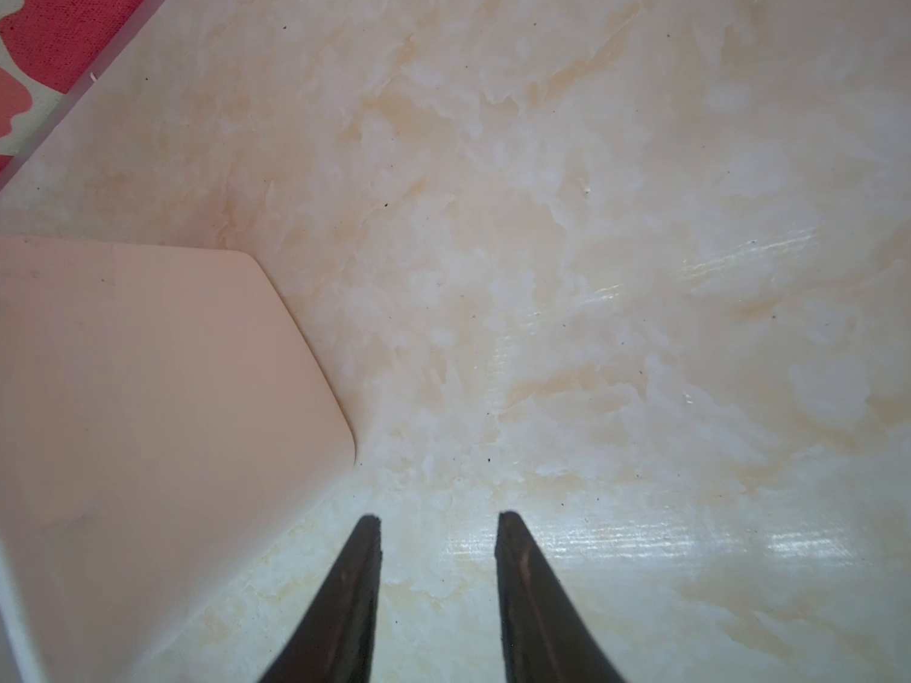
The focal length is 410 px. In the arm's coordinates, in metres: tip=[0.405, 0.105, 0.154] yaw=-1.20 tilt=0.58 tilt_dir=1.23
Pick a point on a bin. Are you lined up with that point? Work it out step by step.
Bin: at (134, 398)
Where the gripper would land: (548, 386)
Error right in the picture ≈ -0.160 m
Error up in the picture ≈ 0.004 m
Picture right, in the arm's axes = (cos(yaw), sin(yaw)) = (cos(-1.20), sin(-1.20)) = (0.362, -0.932)
Picture up, in the arm's axes = (-sin(yaw), cos(yaw)) = (0.932, 0.362)
Move = error right × picture right + error up × picture up = -0.160 × (0.362, -0.932) + 0.004 × (0.932, 0.362) = (-0.054, 0.151) m
Target = tip + move = (0.405, 0.105) + (-0.054, 0.151) = (0.351, 0.256) m
Distance to move = √((-0.054)² + 0.151²) = 0.160 m
Lined up (within 0.02 m)? 0.160 ≥ 0.02, so no
